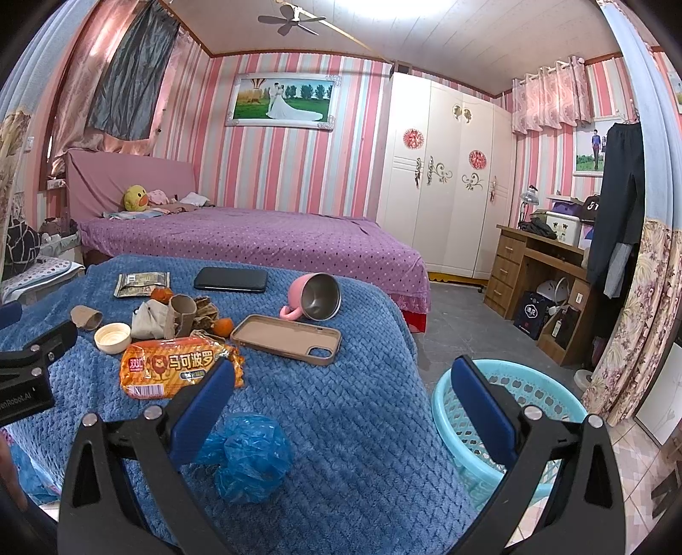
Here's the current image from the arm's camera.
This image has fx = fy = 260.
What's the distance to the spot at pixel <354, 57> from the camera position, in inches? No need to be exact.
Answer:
95 inches
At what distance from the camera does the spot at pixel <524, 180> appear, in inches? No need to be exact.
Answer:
89 inches
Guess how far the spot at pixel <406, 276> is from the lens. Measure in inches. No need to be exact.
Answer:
46 inches
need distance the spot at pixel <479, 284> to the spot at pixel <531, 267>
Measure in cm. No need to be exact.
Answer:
100 centimeters
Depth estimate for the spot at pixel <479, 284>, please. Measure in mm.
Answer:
2694 millimeters
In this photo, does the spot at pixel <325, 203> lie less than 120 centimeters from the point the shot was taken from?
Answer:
No
